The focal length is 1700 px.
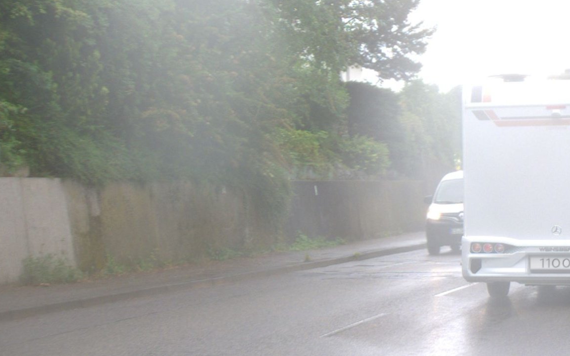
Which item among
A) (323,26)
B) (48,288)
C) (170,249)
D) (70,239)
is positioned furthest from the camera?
(323,26)

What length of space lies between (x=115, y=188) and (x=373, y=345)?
12268mm

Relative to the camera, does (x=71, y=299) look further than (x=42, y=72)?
No

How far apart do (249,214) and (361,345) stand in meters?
18.4

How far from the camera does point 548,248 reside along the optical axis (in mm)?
18957

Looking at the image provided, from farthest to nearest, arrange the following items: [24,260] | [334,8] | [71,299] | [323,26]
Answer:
[323,26], [334,8], [24,260], [71,299]

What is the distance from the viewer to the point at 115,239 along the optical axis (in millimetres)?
26677

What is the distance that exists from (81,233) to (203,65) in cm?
502

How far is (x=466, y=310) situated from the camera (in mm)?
19205

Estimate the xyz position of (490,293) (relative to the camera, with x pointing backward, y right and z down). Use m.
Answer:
(-19.15, 2.32, 1.30)

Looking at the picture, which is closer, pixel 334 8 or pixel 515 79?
pixel 515 79

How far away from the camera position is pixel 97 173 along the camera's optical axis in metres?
26.2

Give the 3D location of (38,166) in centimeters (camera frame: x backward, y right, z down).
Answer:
(-2512, -364, -16)

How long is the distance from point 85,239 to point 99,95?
2.23 metres

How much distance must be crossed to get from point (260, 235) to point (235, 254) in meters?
2.00

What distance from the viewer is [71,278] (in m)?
24.4

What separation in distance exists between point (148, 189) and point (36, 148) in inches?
154

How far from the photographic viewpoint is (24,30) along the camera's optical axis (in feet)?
84.5

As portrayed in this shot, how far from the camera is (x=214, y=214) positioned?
104 feet

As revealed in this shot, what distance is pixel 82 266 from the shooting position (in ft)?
80.7

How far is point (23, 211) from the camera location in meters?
23.6

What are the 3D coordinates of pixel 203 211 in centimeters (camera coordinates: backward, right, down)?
(-3081, -149, 60)

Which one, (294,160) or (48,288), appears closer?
(48,288)
